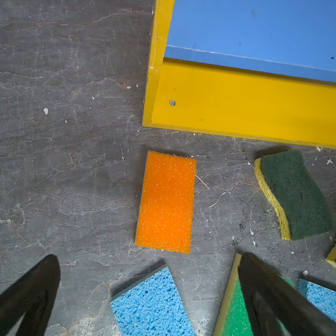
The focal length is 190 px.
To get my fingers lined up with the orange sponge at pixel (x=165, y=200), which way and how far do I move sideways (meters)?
Right by 0.019m
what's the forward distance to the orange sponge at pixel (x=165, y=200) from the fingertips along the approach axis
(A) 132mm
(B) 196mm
A
